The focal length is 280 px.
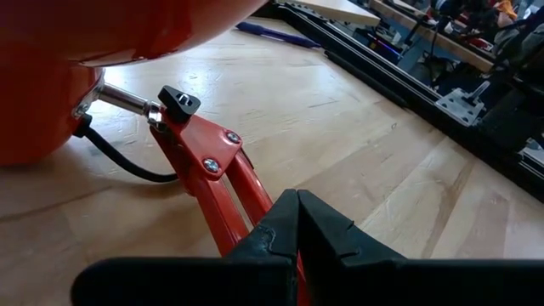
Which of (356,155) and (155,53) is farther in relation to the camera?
(356,155)

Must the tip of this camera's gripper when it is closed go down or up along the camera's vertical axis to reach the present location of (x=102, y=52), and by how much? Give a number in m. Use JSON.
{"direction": "up", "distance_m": 0.050}

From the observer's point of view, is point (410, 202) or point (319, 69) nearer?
point (410, 202)

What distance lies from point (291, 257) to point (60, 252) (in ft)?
0.352

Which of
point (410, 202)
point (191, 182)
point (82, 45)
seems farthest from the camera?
point (410, 202)

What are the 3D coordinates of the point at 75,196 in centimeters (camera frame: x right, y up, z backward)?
(-9.5, -2.0, -13.1)

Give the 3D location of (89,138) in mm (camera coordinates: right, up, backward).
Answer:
(-90, 8, -134)

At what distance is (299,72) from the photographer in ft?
1.164

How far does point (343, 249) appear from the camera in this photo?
62mm

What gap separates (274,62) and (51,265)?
0.301 meters

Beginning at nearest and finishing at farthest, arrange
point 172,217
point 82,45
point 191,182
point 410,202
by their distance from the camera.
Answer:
point 82,45, point 191,182, point 172,217, point 410,202

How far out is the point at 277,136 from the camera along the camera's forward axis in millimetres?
231

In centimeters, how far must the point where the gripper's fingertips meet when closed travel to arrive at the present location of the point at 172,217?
7.2

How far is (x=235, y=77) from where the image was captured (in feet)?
0.923

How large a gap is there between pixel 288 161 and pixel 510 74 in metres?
0.311

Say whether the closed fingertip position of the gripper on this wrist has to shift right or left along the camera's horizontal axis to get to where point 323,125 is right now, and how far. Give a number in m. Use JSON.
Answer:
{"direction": "right", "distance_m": 0.039}

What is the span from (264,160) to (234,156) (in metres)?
0.072

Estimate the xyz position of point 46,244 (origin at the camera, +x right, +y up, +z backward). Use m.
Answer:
(-0.094, -0.037, -0.113)

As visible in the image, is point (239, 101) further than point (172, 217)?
Yes

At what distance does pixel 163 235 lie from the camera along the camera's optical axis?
13.4 centimetres

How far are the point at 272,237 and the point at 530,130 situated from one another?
41.0cm

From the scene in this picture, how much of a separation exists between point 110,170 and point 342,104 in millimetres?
260

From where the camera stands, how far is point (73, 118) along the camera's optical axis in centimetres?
12.1

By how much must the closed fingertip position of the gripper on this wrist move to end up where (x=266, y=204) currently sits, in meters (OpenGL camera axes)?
(-0.013, -0.003, -0.012)

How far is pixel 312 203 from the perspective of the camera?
3.56 inches

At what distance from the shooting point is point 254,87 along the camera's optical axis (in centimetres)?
27.8

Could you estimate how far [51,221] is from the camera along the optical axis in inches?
4.71
